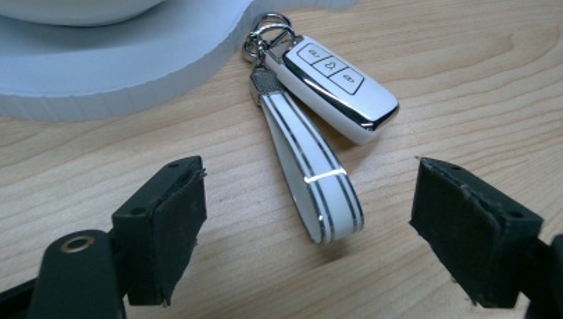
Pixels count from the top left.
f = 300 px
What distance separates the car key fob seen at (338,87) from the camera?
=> 5.2 inches or so.
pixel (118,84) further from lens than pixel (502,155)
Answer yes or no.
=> no
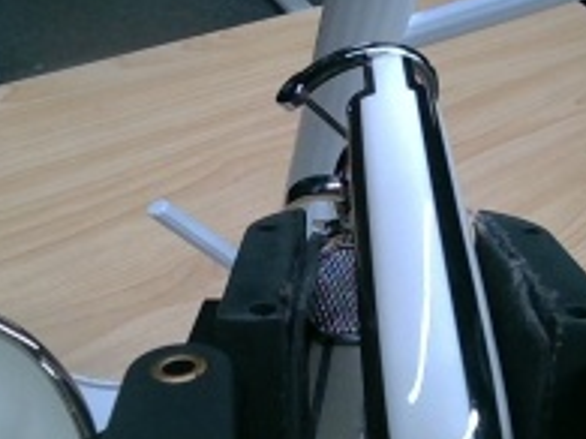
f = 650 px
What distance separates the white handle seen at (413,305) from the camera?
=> 3.2 inches or so.
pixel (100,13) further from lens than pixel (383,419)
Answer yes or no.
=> yes
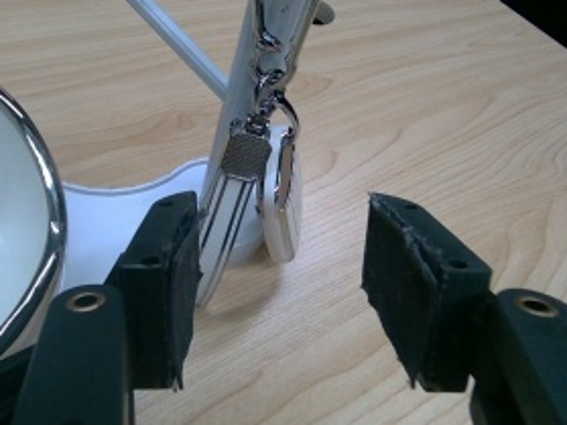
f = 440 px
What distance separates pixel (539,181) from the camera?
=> 13.0 inches or so.
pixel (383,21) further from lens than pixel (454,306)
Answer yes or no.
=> yes
